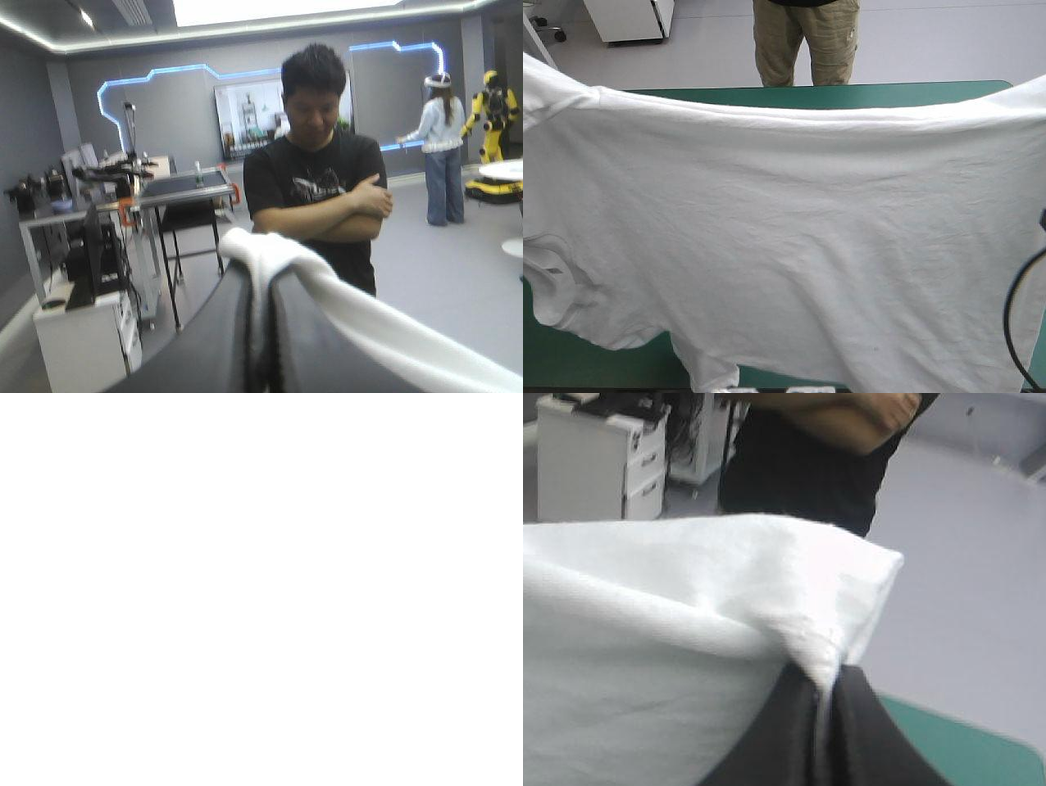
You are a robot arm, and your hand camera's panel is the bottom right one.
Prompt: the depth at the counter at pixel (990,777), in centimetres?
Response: 77.4 centimetres or so.

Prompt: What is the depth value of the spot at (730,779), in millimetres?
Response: The depth is 78 millimetres.

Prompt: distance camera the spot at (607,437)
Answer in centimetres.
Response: 234.6 centimetres, roughly.

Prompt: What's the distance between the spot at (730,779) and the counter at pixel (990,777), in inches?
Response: Roughly 31.0 inches.

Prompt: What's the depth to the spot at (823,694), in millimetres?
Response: Depth: 105 millimetres.

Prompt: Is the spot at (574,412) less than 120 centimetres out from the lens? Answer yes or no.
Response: No.

